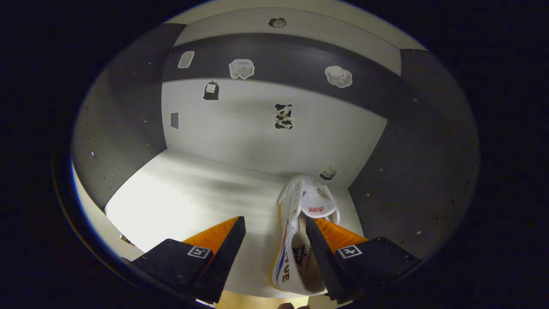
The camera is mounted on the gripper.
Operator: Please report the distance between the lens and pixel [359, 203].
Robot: About 9.3 inches.
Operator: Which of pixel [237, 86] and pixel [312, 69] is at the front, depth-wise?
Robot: That's pixel [312, 69].
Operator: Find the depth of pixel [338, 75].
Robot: Somewhere near 6.8 inches.
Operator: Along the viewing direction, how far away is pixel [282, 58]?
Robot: It's about 6.5 inches away.
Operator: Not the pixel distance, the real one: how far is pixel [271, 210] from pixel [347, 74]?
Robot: Best guess: 11.5 inches.
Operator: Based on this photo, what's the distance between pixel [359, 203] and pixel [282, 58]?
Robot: Straight line: 13.5 inches.
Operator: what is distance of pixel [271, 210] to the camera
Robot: The camera is 8.4 inches from pixel [271, 210].
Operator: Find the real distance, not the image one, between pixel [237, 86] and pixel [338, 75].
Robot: 6.8 inches
